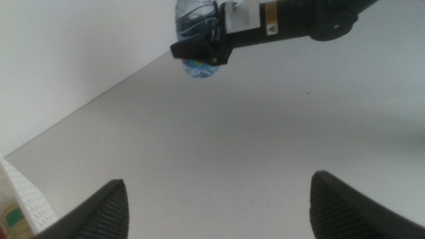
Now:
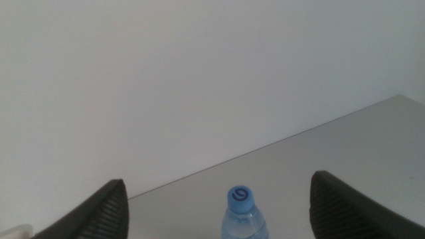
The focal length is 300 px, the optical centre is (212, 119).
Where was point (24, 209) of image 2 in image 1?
out of view
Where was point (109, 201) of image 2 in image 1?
on the gripper
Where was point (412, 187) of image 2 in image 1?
[313, 44]
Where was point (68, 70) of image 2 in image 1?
out of view
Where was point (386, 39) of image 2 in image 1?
out of view
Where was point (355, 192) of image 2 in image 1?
on the gripper
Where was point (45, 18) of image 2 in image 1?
out of view
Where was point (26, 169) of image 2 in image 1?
out of view
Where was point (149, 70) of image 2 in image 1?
out of view
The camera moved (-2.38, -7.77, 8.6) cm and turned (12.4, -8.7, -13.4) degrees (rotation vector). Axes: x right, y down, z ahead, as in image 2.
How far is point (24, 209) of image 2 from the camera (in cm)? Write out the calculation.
Match in image 1: out of view, so can't triangulate
Depth by eye ≈ 52.7 cm
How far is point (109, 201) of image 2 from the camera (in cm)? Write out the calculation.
Match in image 1: it moves with the camera, so can't triangulate
Depth by eye ≈ 9.9 cm
